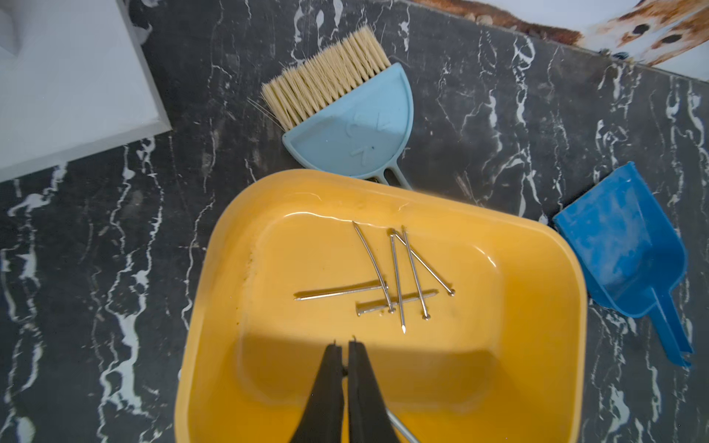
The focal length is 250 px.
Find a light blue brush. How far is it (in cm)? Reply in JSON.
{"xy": [341, 102], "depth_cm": 20.0}
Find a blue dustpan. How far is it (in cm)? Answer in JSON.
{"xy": [619, 233], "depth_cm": 25.6}
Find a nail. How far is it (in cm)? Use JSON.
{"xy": [355, 229], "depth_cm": 20.0}
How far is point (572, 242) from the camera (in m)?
0.243
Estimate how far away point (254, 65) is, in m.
0.195
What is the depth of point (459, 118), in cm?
23.1
